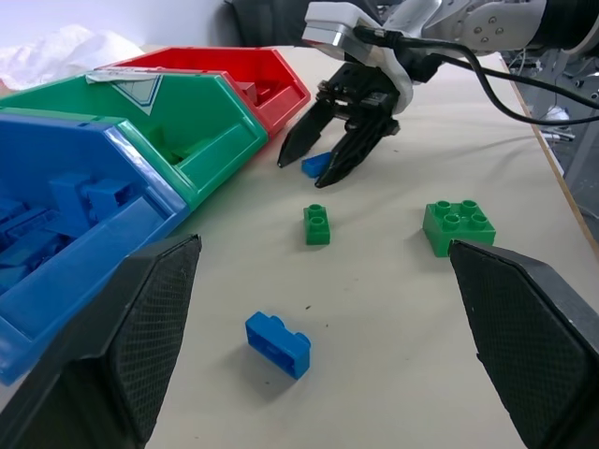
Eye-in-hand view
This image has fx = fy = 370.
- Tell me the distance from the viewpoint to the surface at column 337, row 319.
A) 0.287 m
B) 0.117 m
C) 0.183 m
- C) 0.183 m
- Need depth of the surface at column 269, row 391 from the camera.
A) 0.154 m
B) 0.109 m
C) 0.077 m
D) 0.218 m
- A) 0.154 m
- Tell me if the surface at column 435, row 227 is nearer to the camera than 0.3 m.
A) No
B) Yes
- B) Yes
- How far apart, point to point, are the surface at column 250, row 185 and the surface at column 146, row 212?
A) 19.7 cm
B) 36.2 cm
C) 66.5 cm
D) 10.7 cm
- D) 10.7 cm
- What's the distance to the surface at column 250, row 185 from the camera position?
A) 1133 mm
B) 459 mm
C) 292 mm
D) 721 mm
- C) 292 mm
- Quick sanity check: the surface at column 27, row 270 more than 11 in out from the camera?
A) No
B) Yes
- A) No
